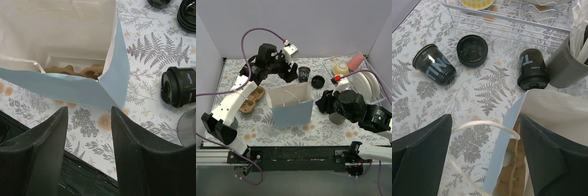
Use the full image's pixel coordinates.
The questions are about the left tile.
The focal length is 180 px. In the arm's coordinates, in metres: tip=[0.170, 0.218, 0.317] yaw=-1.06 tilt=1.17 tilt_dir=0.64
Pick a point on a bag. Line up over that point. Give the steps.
Bag: at (45, 36)
Spot straight below the gripper: (127, 129)
Gap right in the image ≈ -0.153 m
Gap up in the image ≈ 0.193 m
Image right, in the arm's axes = (cos(yaw), sin(yaw)) = (cos(-1.06), sin(-1.06)) = (0.489, -0.872)
Image up, in the arm's axes = (-sin(yaw), cos(yaw)) = (0.872, 0.489)
Move = gap right · image right + gap up · image up = -0.153 · (0.489, -0.872) + 0.193 · (0.872, 0.489) = (0.093, 0.228) m
New position = tip + move = (0.170, 0.218) + (0.093, 0.228) = (0.263, 0.446) m
Distance to move = √(0.093² + 0.228²) = 0.246 m
Lined up to begin with (within 0.02 m)? 0.246 ≥ 0.02, so no
